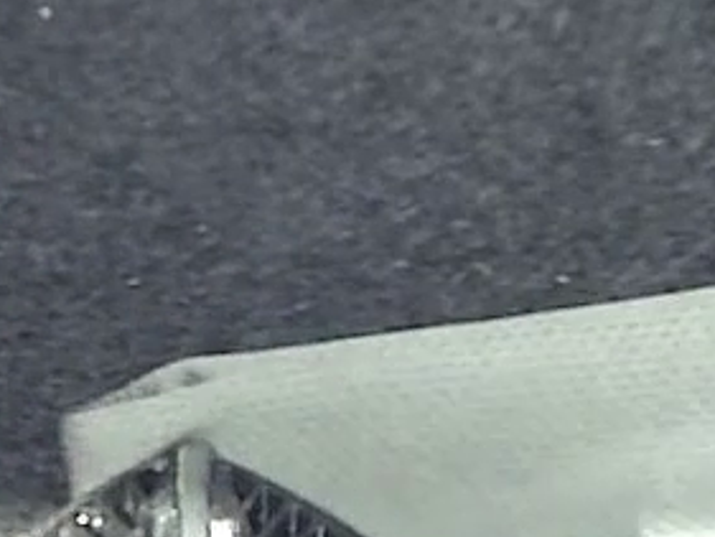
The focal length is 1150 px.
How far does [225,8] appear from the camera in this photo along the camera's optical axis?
0.113 meters

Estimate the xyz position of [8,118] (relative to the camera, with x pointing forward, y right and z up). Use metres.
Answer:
(0.113, -0.034, 0.015)

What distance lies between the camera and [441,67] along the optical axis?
116 mm

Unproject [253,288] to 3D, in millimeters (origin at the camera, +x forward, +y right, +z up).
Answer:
(119, -11, -2)

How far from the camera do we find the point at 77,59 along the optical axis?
0.112 metres

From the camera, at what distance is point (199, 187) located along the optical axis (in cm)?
11.6

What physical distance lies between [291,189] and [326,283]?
0.010 meters

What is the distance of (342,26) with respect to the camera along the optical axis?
0.373ft

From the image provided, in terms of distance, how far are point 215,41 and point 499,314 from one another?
0.040 m

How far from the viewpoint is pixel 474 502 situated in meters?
0.126

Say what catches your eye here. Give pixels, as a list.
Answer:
- grey shirt (665, 405)

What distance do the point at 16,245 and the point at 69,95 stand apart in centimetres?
1.6

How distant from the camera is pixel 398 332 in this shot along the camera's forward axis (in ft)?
0.396

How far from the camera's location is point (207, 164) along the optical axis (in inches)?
4.55
